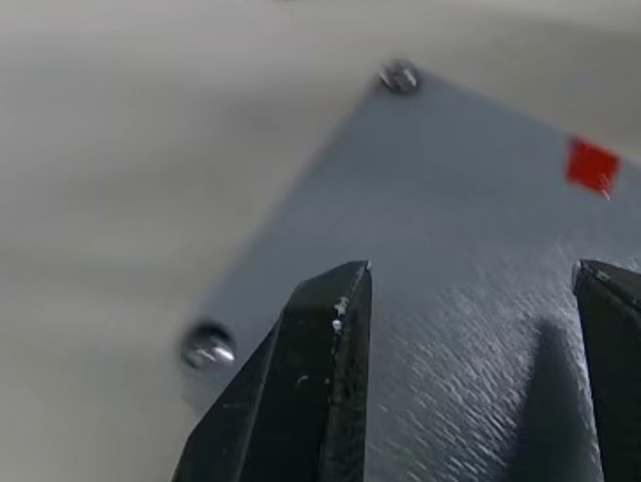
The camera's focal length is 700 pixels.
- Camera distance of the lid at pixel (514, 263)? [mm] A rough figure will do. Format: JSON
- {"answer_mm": 111}
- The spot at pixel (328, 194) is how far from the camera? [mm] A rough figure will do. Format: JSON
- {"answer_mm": 122}
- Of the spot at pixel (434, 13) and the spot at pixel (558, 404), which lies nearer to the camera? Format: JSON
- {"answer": "spot at pixel (558, 404)"}
